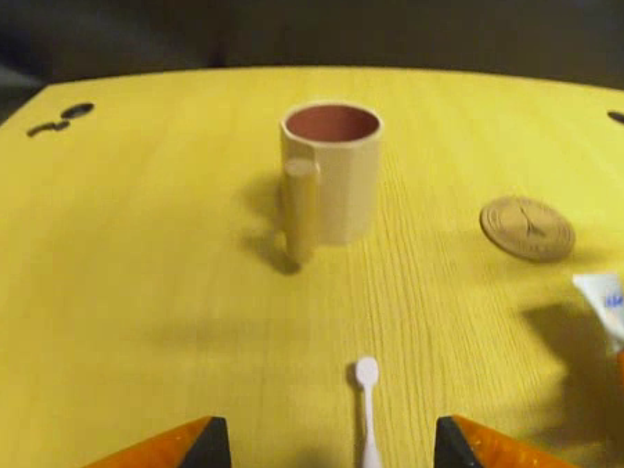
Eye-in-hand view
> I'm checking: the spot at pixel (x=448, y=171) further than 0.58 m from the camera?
No
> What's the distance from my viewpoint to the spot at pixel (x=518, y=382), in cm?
The spot at pixel (x=518, y=382) sits about 24.8 cm away.
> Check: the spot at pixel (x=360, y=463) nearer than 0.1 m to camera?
No
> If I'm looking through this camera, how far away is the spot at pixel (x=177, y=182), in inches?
Roughly 16.5 in from the viewpoint.
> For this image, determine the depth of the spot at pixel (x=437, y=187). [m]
The spot at pixel (x=437, y=187) sits about 0.411 m away.
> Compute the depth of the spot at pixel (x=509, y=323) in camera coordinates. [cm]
About 28.5 cm.
